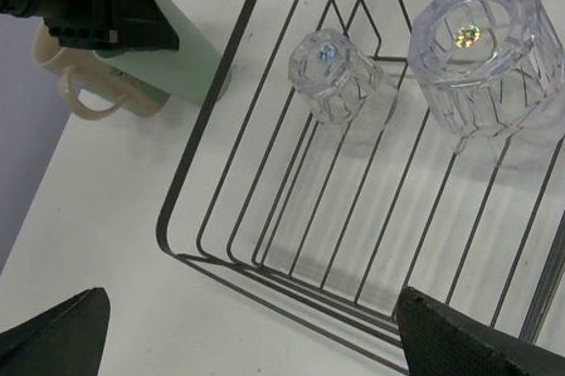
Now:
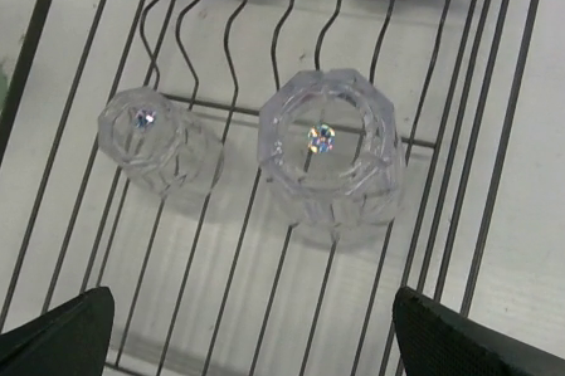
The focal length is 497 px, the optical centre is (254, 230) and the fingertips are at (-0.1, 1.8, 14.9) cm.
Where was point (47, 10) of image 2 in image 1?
out of view
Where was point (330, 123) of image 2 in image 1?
[478, 25]
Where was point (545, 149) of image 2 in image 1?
out of view
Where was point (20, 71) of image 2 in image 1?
[231, 43]
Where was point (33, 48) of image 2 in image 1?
[244, 21]
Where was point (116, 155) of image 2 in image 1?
[303, 85]
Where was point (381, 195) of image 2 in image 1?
[529, 91]
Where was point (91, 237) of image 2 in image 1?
[278, 182]
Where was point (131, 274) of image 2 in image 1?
[308, 208]
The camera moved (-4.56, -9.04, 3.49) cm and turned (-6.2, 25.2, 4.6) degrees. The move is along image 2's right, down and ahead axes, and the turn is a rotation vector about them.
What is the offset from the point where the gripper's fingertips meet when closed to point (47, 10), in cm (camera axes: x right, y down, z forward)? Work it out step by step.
In image 1: out of view, so can't triangulate
Estimated depth ≈ 28.3 cm
Right of the camera ≈ -11.9 cm
Down from the camera ≈ -12.7 cm
Offset = (right, down, depth) - fingertips = (-11.9, -12.7, 28.3) - (-0.1, 1.8, 14.9) = (-11.8, -14.5, 13.4) cm
Between the fingers? no
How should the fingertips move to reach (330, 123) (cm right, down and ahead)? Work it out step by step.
In image 1: (478, 25)
Lens distortion: small
Without the rotation = (478, 25) rotated by (6.2, -25.2, -4.6) degrees = (233, -29)
Parallax in y = -29 - 123 = -152 px
Pixels from centre = -29 - 230 = -259 px
Depth = (focal length * move down - pixels from centre * move ahead) / parallax = (497 * (-9.04) - (-259) * 3.49) / (-152) = (-4492.88 - (-903.91)) / (-152) = -3588.97 / (-152) = 23.6 cm
Right of the camera = (x - centre x) * depth / focal length = (330 - 254) * 23.6 / 497 = 3.6 cm
Down from the camera = (y - centre y) * depth / focal length = (123 - 230) * 23.6 / 497 = -5.1 cm
Offset = (right, down, depth) - fingertips = (3.6, -5.1, 23.6) - (-0.1, 1.8, 14.9) = (3.7, -6.9, 8.7) cm
Between the fingers? no
